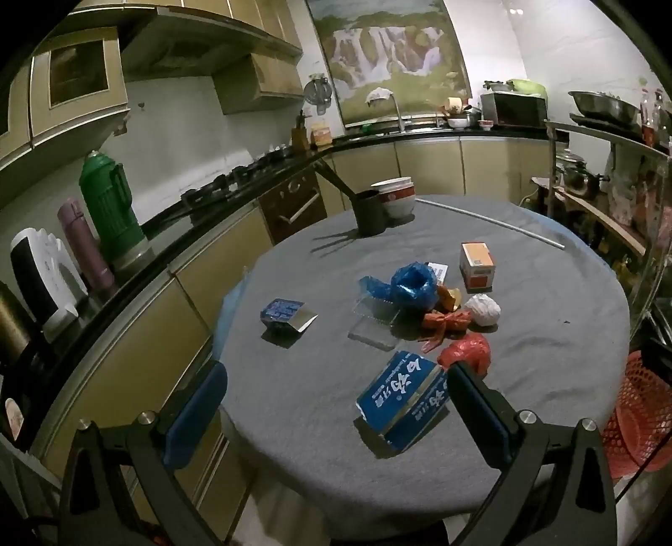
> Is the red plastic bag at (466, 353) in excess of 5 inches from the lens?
yes
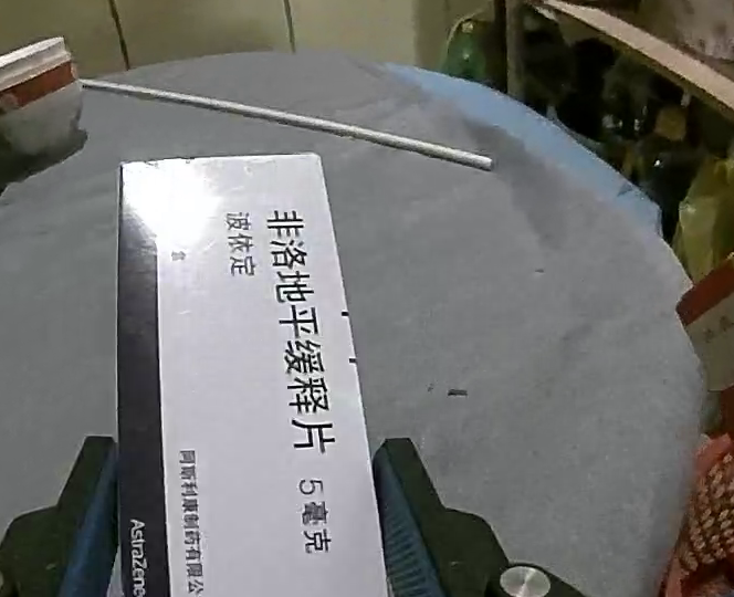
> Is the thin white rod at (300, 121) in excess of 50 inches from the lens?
no
